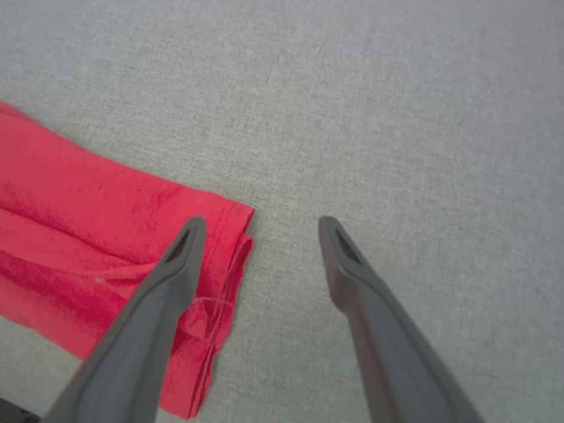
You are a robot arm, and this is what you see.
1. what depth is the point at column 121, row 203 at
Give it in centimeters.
17.5 cm
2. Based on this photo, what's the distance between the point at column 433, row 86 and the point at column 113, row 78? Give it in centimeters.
24.7 cm
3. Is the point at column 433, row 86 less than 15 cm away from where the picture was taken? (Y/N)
N
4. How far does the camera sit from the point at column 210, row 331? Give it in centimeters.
16.0 cm
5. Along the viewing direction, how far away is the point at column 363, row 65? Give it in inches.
8.9 in
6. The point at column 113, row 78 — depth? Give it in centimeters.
21.2 cm
